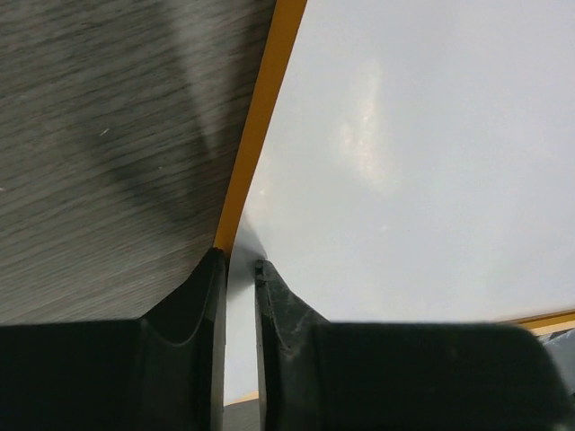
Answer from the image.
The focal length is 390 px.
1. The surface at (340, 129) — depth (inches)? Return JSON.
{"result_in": 5.7}
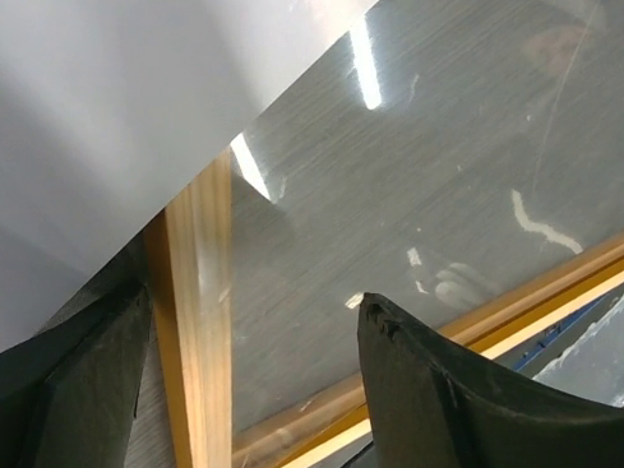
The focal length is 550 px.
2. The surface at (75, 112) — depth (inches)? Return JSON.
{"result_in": 4.2}
